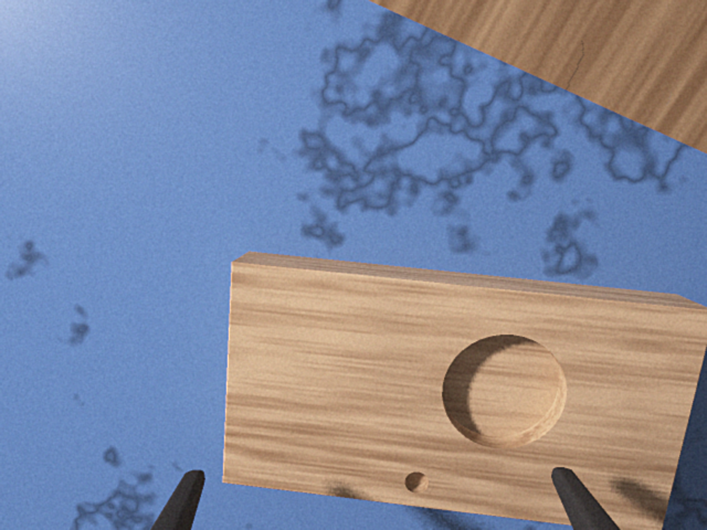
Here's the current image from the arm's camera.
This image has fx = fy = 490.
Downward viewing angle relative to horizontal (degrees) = 78 deg
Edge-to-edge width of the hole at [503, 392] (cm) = 3.8 cm
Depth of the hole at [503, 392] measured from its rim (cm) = 0.7 cm
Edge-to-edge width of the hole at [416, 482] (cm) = 0.8 cm
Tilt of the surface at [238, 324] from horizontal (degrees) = 0 deg
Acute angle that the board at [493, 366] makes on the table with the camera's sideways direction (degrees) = 5 deg
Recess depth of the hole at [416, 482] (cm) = 0.4 cm
